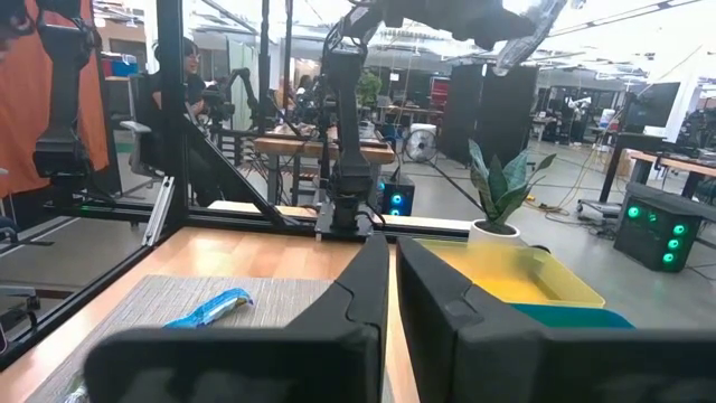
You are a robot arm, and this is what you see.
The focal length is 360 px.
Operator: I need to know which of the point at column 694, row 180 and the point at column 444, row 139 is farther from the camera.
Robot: the point at column 444, row 139
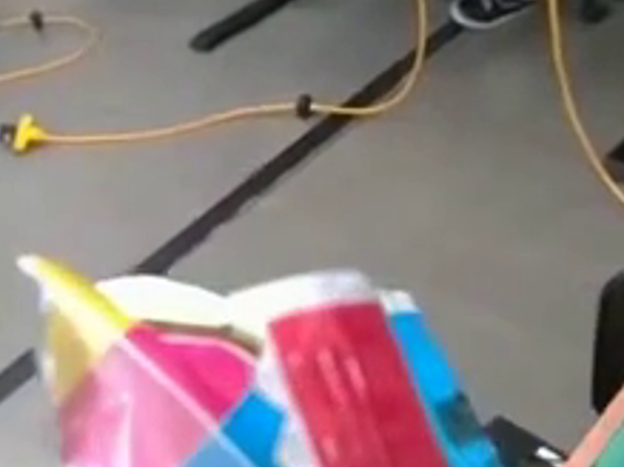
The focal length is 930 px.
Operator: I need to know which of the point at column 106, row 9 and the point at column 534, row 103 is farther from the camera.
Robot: the point at column 106, row 9
